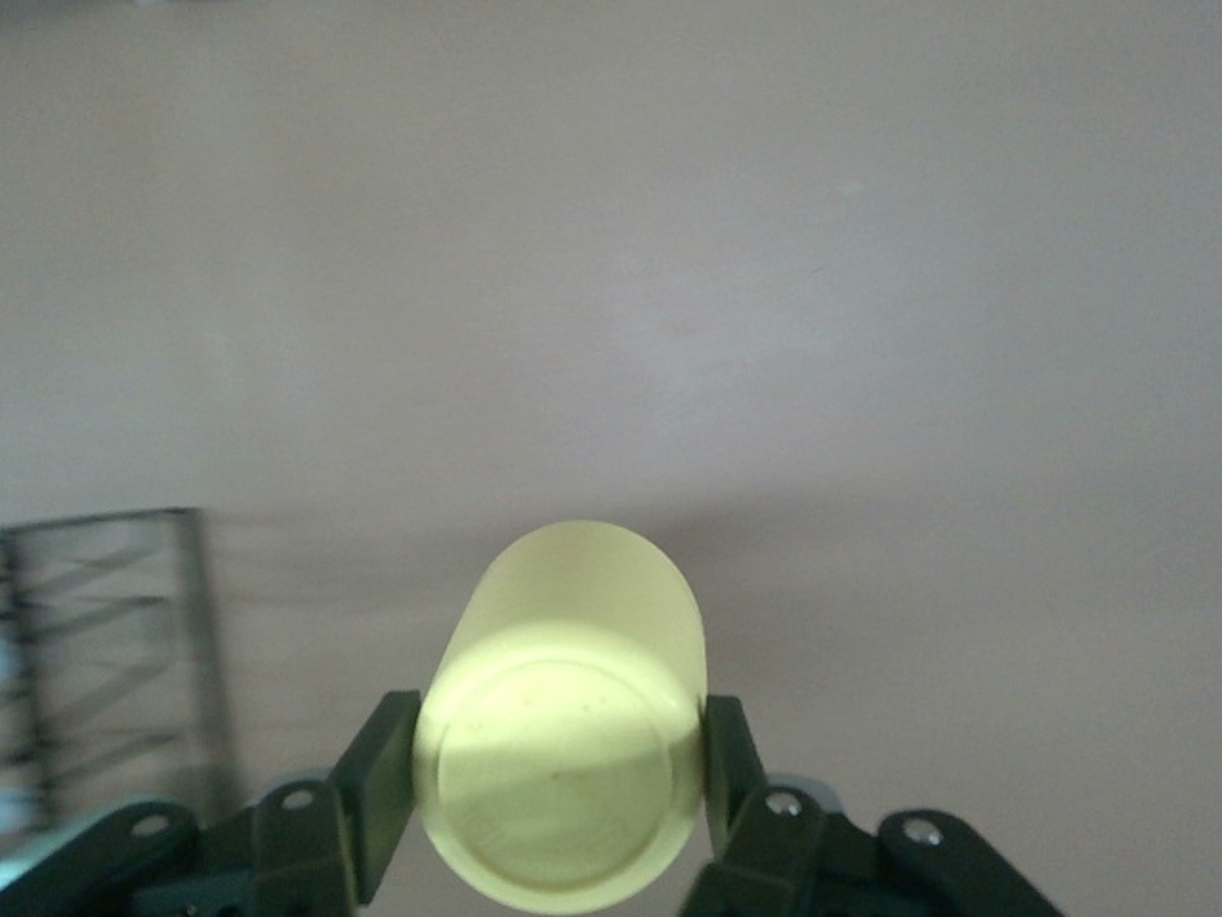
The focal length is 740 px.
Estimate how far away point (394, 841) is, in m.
0.136
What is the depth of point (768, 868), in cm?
9.7
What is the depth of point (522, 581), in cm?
16.1
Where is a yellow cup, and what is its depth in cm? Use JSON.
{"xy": [558, 768], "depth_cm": 13.4}
